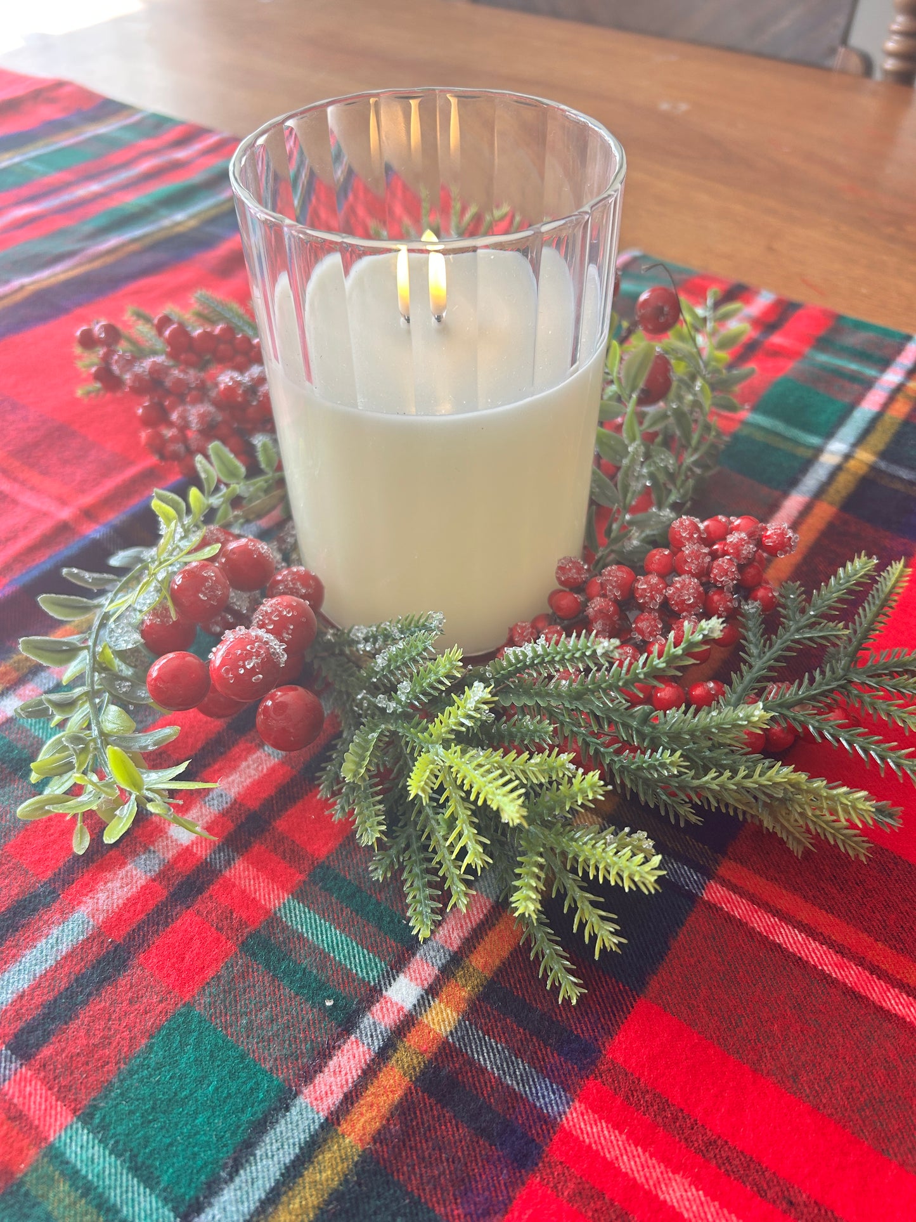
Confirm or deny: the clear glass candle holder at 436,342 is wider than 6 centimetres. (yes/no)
yes

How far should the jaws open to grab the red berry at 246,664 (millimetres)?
20

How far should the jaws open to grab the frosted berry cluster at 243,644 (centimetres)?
6.1

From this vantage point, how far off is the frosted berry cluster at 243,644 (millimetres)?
334

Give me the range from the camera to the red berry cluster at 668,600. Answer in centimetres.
35.6

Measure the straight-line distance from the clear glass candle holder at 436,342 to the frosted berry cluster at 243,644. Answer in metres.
0.096

